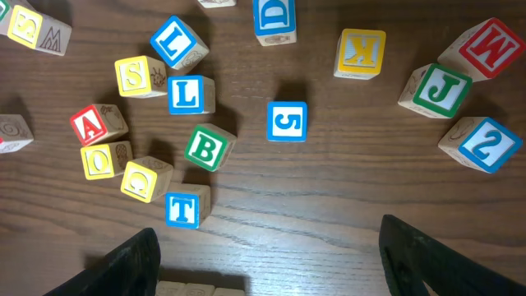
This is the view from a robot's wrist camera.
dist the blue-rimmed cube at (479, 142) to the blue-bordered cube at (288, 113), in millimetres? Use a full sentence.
The straight-line distance between the blue-rimmed cube at (479, 142) and the blue-bordered cube at (288, 113) is 134 mm.
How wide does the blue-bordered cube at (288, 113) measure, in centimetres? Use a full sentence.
The real width of the blue-bordered cube at (288, 113) is roughly 3.0 cm.
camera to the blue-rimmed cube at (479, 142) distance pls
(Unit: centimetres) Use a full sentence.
From the viewpoint of this photo, the blue-rimmed cube at (479, 142) is 18.3 cm away.
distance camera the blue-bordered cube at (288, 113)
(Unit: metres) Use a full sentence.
From where the picture was taken, the blue-bordered cube at (288, 113) is about 0.202 m away.
